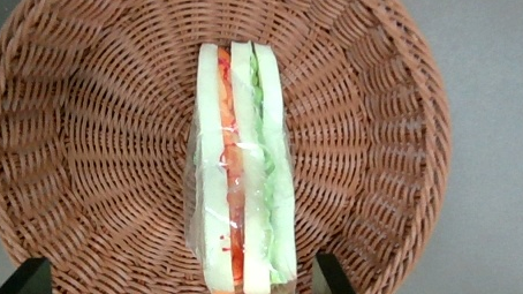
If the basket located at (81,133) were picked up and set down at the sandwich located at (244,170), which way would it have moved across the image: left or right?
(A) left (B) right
(B)
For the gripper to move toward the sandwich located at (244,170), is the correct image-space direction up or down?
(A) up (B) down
(A)
